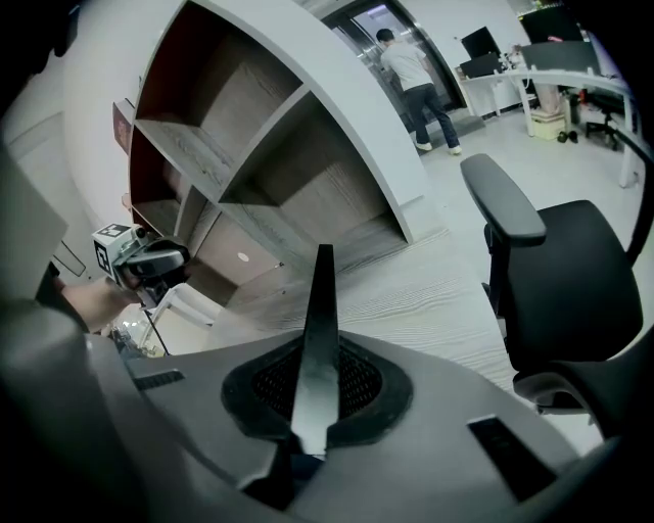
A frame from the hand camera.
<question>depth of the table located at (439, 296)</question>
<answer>169 millimetres</answer>
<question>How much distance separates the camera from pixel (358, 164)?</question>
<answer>296 millimetres</answer>
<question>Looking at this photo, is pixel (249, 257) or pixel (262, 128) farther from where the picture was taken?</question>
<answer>pixel (249, 257)</answer>
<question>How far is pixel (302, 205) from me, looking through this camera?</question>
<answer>387 millimetres</answer>
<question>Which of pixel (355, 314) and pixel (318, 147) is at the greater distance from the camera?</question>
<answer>pixel (318, 147)</answer>
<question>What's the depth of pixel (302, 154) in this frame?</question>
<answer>295 millimetres</answer>
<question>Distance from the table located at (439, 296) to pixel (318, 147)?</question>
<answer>341 millimetres</answer>
